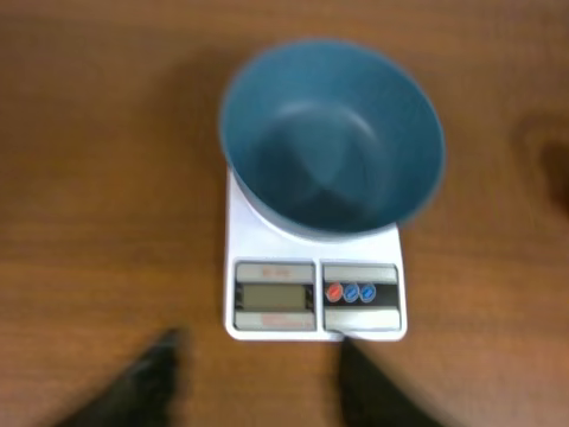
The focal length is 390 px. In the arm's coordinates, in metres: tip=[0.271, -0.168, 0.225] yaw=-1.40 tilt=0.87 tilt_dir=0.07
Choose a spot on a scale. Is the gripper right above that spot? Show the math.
Scale: pixel (314, 290)
Going straight down, the gripper lands at: (228, 369)
Offset right in the picture ≈ 0.069 m
Offset up in the picture ≈ 0.062 m
Picture right, in the arm's axes = (cos(yaw), sin(yaw)) = (cos(-1.40), sin(-1.40)) = (0.170, -0.985)
Picture up, in the arm's axes = (-sin(yaw), cos(yaw)) = (0.985, 0.170)
Move = offset right · picture right + offset up · picture up = 0.069 · (0.170, -0.985) + 0.062 · (0.985, 0.170) = (0.073, -0.057) m
New position = tip + move = (0.271, -0.168) + (0.073, -0.057) = (0.344, -0.225) m
Distance to move = √(0.073² + (-0.057)²) = 0.093 m
Lined up (within 0.02 m)? 0.093 ≥ 0.02, so no
